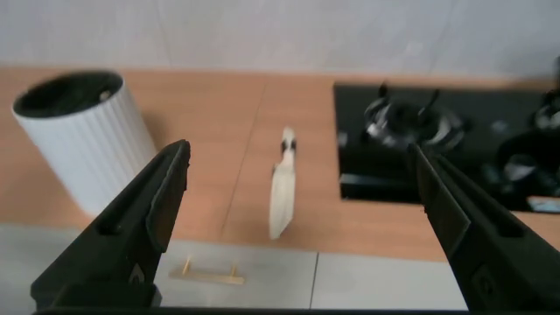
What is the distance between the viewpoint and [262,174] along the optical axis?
542 millimetres

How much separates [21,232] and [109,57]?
61.6 centimetres

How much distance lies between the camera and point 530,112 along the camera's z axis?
2.143 ft

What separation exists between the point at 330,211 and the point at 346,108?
11.45 inches

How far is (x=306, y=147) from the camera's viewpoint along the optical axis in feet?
1.934

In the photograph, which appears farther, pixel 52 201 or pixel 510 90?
pixel 510 90

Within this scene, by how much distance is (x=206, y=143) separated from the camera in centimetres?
60.5

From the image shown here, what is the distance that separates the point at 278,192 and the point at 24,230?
1.400 ft

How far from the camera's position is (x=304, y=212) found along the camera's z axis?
483 millimetres

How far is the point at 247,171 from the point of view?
0.547m

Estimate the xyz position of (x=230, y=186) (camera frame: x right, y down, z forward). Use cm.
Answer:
(-8.5, 5.8, 52.2)

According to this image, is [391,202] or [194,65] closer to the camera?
[391,202]

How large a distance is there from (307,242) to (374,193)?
15.7 centimetres

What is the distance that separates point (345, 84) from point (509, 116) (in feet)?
1.260

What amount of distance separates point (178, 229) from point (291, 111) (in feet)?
1.204

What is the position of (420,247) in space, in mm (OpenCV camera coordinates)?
(223, 143, 437)

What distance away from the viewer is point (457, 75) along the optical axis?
2.631ft

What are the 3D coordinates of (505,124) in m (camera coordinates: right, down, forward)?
(0.510, -0.068, 0.627)

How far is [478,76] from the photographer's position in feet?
2.607

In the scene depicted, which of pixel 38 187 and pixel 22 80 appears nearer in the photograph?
pixel 38 187

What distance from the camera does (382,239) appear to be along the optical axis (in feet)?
1.469
